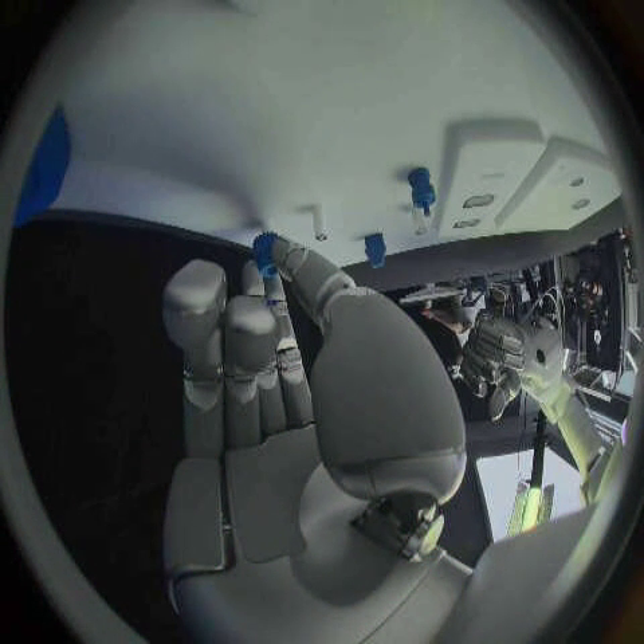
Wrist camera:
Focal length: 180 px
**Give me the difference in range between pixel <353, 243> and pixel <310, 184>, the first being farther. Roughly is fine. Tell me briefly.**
0.09 m more distance.

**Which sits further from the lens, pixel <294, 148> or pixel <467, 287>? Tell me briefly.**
Pixel <467, 287>, by depth.

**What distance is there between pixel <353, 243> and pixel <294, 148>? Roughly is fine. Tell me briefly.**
~0.13 m

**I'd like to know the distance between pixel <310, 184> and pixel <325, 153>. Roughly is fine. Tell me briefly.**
roughly 0.02 m

